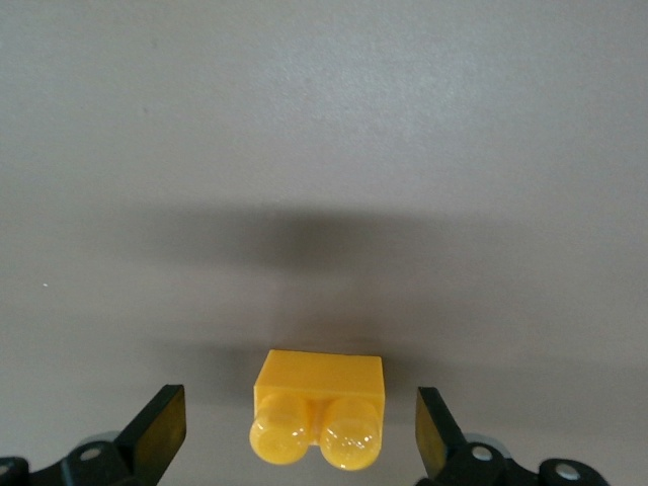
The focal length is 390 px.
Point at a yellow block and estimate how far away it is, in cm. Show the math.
Location: (316, 399)
Opposite edges: (254, 405), (383, 415)
Span in pixels = sqrt((383 - 254)^2 + (415 - 405)^2) = 129 px
Actual span ≈ 6.2 cm
Depth = focal length * actual span / span in pixels = 390 * 6.2 / 129 = 18.7 cm
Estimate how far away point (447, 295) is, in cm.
20.8
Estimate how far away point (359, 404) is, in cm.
18.6
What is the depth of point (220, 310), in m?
0.219
